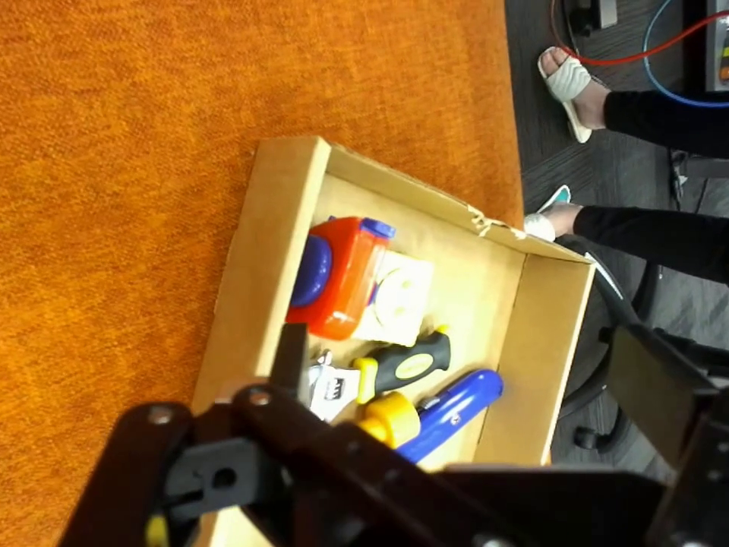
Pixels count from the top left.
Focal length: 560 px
The camera sees the orange sofa at <102, 191> at a depth of 230 millimetres.
The direct distance between the orange sofa at <102, 191> and the point at <61, 245> works out to 27 millimetres.
The point at <61, 245> is at a depth of 223 millimetres.
From the viewpoint of this photo, the open box at <263, 243> is 247 millimetres away.
The estimated depth of the point at <643, 493> from the camera is 91 millimetres.
Taking depth into account, the point at <125, 487> and the open box at <263, 243> are 166 millimetres apart.
